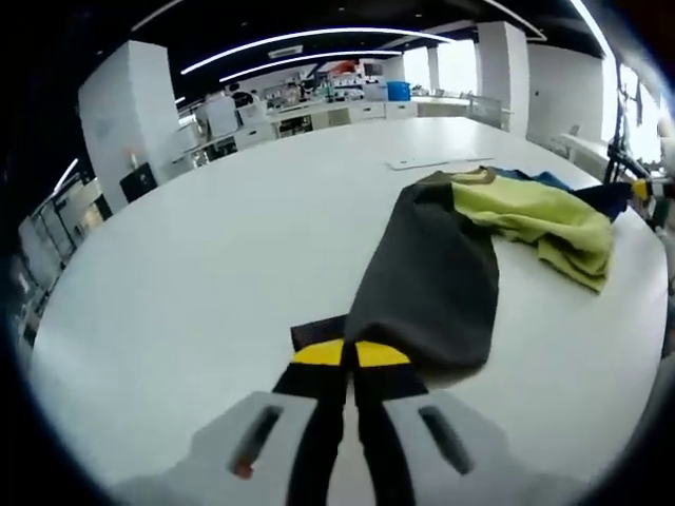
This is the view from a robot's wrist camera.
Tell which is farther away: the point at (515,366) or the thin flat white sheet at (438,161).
The thin flat white sheet at (438,161)
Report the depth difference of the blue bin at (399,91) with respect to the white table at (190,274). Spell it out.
Seventy-one inches
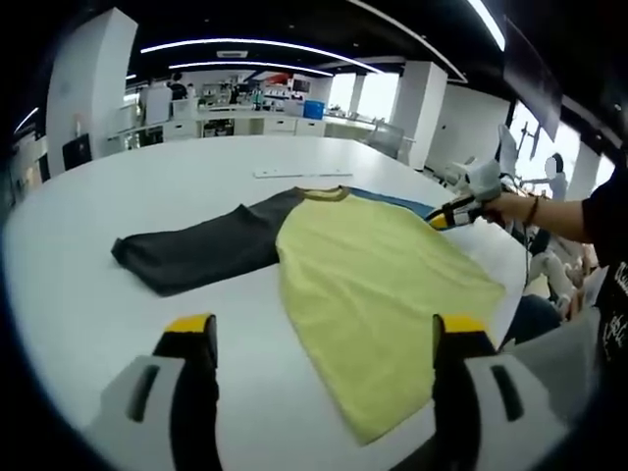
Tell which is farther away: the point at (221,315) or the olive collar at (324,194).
The olive collar at (324,194)
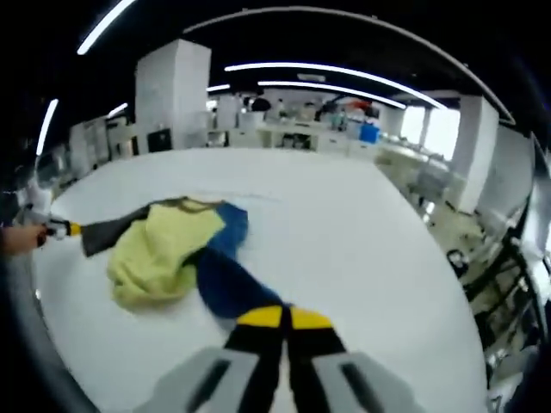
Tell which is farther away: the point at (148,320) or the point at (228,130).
The point at (228,130)
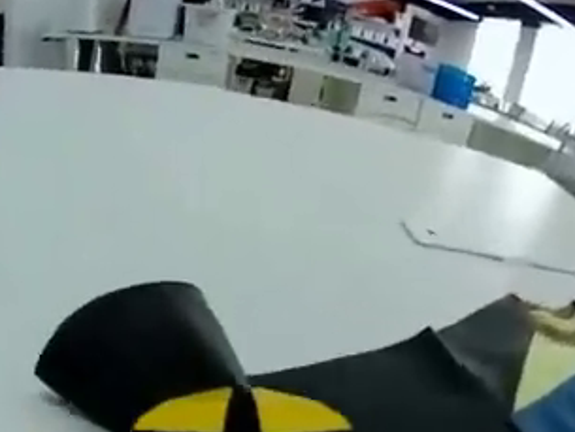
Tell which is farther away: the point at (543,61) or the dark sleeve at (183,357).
The point at (543,61)
